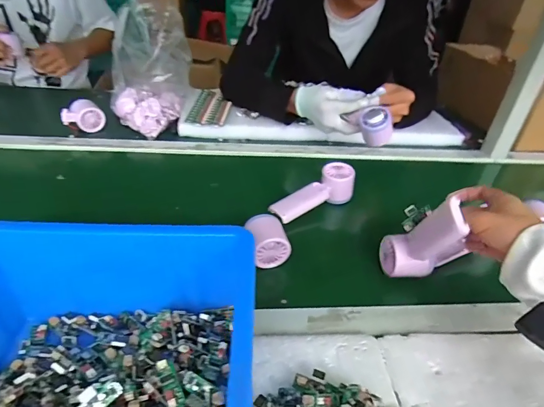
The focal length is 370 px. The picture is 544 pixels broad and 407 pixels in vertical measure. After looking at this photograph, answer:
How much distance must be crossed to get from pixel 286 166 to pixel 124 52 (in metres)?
0.463

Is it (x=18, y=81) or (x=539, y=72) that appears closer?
(x=539, y=72)

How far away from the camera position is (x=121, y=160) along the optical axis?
0.818 m

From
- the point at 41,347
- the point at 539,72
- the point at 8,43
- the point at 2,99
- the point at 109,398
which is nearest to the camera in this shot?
the point at 109,398

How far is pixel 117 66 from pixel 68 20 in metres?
0.373

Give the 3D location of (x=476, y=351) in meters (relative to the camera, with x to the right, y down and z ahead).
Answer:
(0.225, 0.164, 0.407)

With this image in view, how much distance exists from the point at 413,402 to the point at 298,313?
14.8 cm

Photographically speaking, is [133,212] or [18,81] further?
[18,81]

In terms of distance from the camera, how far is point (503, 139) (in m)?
0.814

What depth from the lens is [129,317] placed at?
39.4 centimetres

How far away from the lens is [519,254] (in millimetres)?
341

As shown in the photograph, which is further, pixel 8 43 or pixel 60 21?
pixel 60 21

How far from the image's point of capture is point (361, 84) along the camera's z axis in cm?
96.3

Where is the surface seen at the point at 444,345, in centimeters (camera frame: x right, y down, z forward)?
(19.2, 15.8, 41.1)

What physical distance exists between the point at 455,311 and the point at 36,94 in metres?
1.138

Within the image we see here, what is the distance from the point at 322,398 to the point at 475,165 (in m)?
0.726

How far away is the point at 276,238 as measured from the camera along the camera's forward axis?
0.489 m

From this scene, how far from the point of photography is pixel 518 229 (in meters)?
0.355

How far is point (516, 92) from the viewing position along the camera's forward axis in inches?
29.95

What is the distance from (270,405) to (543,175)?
0.957 metres

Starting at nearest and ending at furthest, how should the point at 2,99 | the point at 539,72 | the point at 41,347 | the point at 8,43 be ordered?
the point at 41,347 < the point at 539,72 < the point at 8,43 < the point at 2,99

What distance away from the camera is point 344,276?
84.6cm

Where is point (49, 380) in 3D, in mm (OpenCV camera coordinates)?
(-199, 159, 330)
